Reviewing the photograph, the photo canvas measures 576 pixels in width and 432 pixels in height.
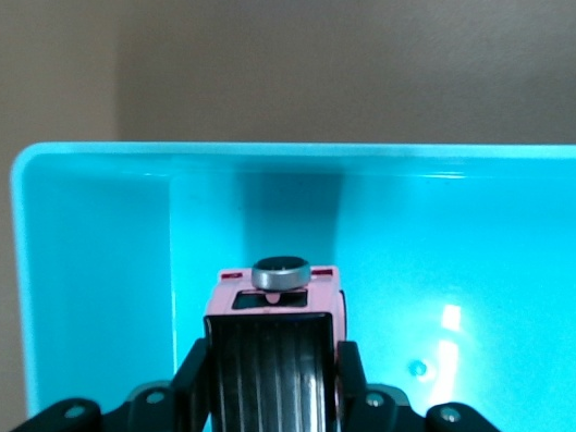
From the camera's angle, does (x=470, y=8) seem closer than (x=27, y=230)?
No

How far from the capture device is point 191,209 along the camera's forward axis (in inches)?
9.86

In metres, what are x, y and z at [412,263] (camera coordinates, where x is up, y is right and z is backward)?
(-0.026, 0.068, -0.227)

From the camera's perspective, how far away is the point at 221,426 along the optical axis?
145mm

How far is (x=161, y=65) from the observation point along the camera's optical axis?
0.801ft

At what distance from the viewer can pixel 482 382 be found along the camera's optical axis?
22.6 centimetres

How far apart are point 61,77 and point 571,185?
0.964ft

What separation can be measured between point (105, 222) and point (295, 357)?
0.115m

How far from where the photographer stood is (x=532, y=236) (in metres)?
0.212

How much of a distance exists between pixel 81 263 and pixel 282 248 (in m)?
0.103

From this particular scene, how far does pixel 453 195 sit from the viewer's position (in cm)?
21.9

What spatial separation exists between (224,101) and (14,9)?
0.474ft

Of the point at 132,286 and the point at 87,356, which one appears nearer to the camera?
the point at 87,356

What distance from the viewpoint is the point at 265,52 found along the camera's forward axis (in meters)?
0.231

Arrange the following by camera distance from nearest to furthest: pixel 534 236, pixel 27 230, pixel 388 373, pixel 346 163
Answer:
pixel 27 230 → pixel 346 163 → pixel 534 236 → pixel 388 373

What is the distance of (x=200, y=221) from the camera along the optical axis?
9.83 inches

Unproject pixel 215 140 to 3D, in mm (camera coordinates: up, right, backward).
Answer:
(43, -42, -243)

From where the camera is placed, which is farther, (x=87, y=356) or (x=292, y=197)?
(x=292, y=197)

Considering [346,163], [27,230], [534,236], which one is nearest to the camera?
[27,230]

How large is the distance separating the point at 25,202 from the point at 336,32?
0.167 metres

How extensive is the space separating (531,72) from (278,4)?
137mm

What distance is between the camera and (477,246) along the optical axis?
219 millimetres

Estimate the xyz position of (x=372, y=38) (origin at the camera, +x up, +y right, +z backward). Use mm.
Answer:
(94, 45, -219)
